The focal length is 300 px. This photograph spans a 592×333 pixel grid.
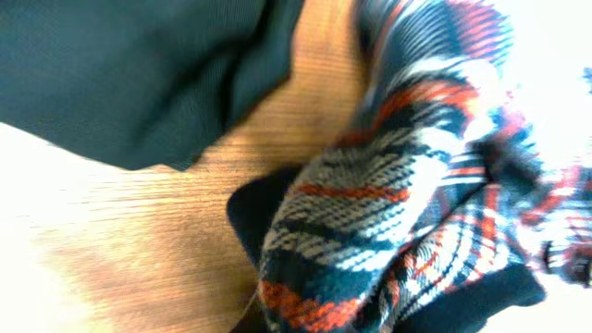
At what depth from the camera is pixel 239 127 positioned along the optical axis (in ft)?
0.422

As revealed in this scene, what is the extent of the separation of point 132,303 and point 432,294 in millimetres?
131

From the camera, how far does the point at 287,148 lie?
0.463 ft

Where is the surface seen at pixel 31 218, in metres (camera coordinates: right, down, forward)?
(-0.094, 0.018, 0.106)

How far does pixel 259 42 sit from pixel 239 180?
59 millimetres

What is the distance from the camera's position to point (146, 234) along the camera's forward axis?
0.124m

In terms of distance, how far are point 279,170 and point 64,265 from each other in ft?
0.305

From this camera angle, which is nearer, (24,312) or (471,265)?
(24,312)

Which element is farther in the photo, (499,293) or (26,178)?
(499,293)

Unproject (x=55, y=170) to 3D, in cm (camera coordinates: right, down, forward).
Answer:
(-8.5, 0.1, 10.5)

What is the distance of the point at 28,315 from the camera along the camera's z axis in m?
0.113

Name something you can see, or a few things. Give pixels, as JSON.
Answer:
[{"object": "plaid cloth", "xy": [388, 213]}]

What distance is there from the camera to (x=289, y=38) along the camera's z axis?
0.122m

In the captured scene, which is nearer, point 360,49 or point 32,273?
point 32,273

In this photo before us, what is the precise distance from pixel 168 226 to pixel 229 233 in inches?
1.07

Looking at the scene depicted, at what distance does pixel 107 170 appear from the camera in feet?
0.367

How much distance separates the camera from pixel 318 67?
0.138m

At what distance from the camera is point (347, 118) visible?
151 millimetres
